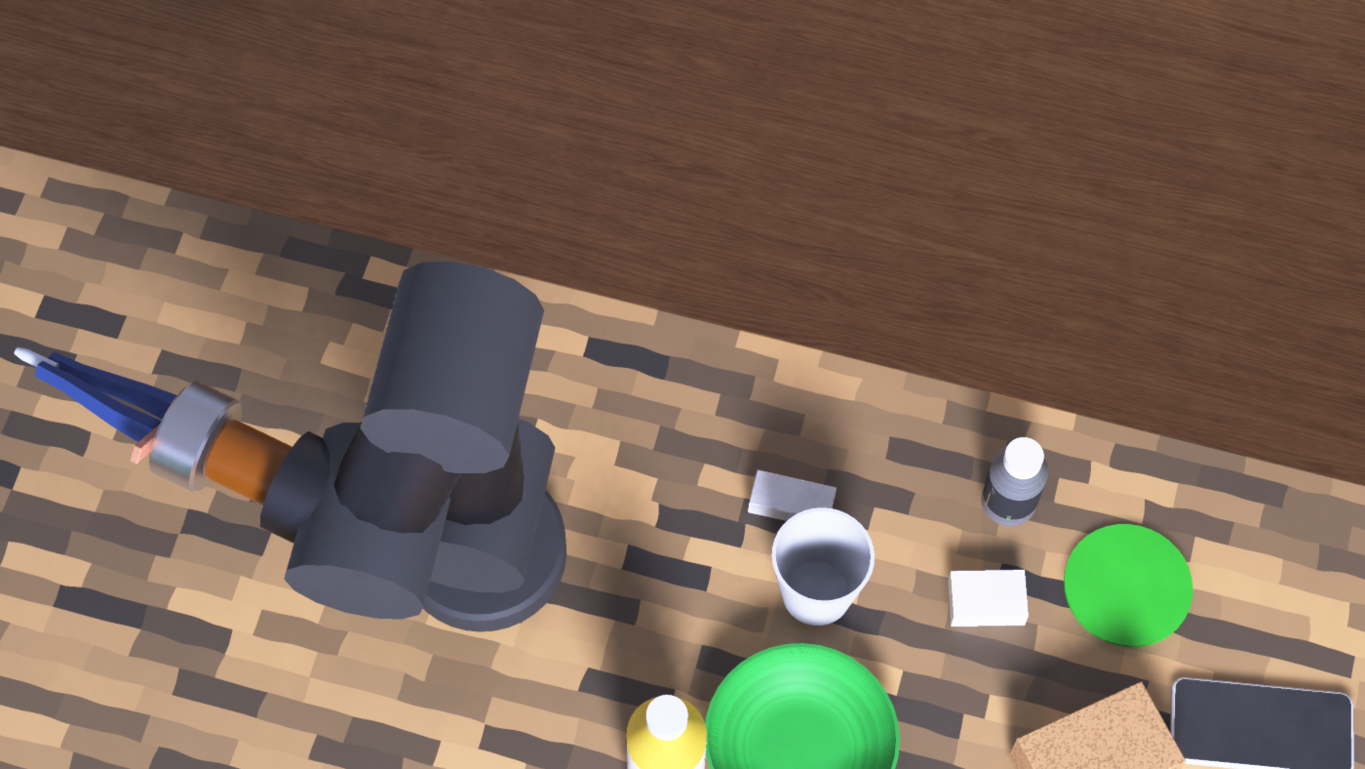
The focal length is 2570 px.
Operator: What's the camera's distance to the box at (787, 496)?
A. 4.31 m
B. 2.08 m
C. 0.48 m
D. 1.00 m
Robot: B
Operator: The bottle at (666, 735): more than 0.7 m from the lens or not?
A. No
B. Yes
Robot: B
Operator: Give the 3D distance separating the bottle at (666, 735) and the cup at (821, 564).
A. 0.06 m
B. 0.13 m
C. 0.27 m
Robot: C
